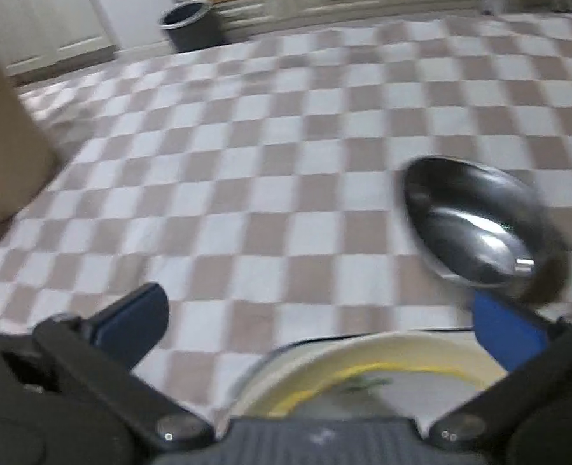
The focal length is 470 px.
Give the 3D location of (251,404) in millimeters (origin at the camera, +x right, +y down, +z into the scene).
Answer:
(-18, 85, 223)

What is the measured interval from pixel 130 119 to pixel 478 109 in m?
0.380

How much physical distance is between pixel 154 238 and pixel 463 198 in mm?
251

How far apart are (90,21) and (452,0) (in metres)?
1.807

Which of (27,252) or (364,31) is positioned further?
(364,31)

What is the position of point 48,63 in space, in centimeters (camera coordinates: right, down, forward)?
(-142.6, -95.1, 241.1)

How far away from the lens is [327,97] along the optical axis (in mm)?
453

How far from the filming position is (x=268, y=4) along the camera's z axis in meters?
1.951

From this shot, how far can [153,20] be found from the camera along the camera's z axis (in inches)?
81.92

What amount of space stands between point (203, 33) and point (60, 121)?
60.35 inches

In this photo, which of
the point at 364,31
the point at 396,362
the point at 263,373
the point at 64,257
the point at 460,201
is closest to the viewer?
the point at 396,362

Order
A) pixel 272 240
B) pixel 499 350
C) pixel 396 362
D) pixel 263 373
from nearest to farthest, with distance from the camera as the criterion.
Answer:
pixel 499 350 < pixel 396 362 < pixel 263 373 < pixel 272 240

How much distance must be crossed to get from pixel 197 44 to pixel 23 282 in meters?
1.779

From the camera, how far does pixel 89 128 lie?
21.24 inches

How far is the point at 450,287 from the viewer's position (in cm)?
27.2

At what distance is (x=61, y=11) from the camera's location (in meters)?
2.117

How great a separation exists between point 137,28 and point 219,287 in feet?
7.170

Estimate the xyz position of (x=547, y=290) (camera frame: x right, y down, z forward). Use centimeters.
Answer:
(16.9, 4.2, 27.4)

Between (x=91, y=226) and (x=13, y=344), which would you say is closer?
(x=13, y=344)

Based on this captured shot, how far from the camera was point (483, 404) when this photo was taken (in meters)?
0.062

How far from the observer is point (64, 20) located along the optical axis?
2.164 metres

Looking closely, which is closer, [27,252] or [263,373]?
[263,373]

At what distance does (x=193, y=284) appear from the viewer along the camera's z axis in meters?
0.356
